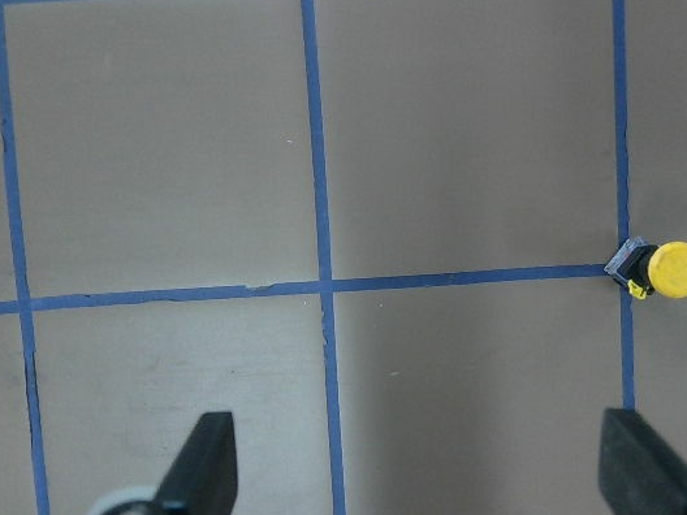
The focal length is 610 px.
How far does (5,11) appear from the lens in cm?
48.2

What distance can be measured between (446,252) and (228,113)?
0.20m

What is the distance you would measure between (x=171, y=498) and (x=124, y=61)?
0.44 metres

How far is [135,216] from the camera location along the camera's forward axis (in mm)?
486

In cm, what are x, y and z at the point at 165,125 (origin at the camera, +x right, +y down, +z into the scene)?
(-13.7, -10.2, 48.2)

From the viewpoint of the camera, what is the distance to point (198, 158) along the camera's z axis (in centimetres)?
48.2

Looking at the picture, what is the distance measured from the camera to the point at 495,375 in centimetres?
48.1

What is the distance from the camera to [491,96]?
1.552 ft

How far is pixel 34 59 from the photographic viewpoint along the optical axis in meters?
0.48

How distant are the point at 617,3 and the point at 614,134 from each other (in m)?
0.10

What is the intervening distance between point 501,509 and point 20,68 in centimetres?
51.5

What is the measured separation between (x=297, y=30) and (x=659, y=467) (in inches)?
17.08

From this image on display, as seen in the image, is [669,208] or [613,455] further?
[669,208]

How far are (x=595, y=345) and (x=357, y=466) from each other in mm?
215

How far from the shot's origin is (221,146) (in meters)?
0.48

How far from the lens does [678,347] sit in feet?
1.56

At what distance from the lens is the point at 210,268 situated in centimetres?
48.6

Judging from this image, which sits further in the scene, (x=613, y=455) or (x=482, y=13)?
(x=482, y=13)

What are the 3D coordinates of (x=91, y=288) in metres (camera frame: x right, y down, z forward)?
(-0.198, 0.024, 0.489)

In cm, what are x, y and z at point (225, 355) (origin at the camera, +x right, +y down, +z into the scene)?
(-9.3, 7.8, 48.8)

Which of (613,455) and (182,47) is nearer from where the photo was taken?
(613,455)
